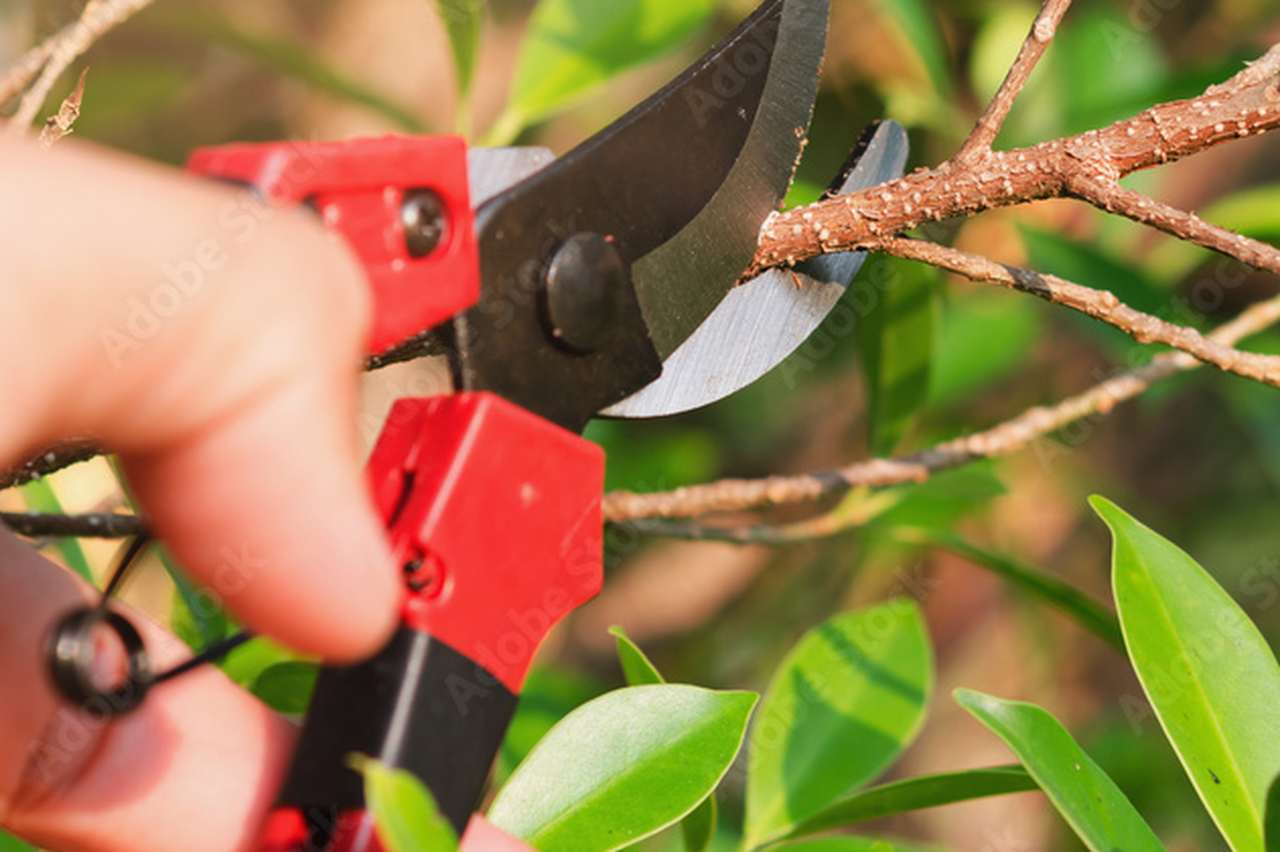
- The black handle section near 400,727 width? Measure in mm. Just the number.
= 24
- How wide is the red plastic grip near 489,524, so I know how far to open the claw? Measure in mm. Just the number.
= 23
